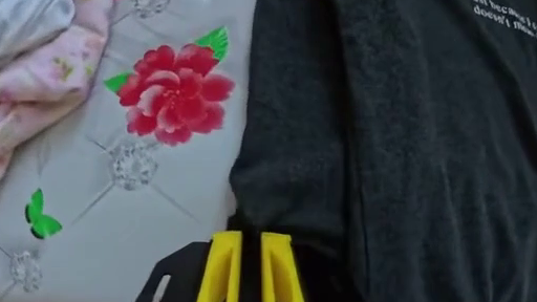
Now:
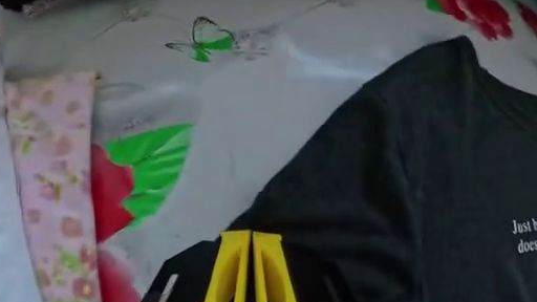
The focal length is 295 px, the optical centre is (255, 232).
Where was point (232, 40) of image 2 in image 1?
out of view
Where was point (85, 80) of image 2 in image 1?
out of view
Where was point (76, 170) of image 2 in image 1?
out of view
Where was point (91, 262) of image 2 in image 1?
out of view
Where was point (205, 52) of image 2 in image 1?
out of view
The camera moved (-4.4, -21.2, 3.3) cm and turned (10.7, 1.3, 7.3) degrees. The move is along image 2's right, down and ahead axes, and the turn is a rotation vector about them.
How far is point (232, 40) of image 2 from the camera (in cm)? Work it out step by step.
Match in image 1: out of view, so can't triangulate
Estimated depth ≈ 21.3 cm
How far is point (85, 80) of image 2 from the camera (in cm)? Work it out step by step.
Match in image 1: out of view, so can't triangulate
Estimated depth ≈ 18.7 cm
